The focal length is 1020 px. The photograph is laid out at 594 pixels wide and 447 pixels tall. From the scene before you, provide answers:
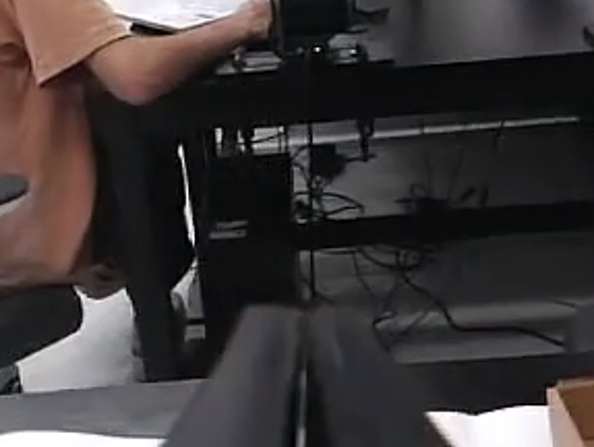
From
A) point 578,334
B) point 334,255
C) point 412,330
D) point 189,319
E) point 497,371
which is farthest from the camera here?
point 334,255

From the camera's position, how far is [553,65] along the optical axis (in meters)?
1.411

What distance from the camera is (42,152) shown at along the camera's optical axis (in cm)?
149.4

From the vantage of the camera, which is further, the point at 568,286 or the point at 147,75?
the point at 568,286

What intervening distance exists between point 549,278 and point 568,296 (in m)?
0.088

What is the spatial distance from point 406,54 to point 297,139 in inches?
66.07

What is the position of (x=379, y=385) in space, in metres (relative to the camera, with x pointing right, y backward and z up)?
(0.008, -0.098, -0.015)

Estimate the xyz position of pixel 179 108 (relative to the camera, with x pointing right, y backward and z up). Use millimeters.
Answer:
(-171, -1464, 165)

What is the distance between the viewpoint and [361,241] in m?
2.481

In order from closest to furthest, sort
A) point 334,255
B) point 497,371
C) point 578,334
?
point 497,371, point 578,334, point 334,255

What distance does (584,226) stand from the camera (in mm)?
2462

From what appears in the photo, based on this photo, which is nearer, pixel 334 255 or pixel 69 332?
pixel 69 332

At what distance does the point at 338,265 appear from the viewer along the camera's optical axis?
2.469 metres

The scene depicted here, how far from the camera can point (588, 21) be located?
1.539 m

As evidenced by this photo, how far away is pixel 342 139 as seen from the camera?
10.150 ft

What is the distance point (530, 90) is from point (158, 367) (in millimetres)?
729

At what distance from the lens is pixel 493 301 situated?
227.6cm

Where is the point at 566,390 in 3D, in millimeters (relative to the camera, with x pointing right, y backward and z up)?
(165, -648, -101)

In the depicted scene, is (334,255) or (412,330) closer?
(412,330)

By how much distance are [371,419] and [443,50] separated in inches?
55.76

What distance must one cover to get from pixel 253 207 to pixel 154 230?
411mm

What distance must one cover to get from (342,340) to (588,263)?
2369 millimetres

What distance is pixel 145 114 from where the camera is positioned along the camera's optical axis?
1.467 meters
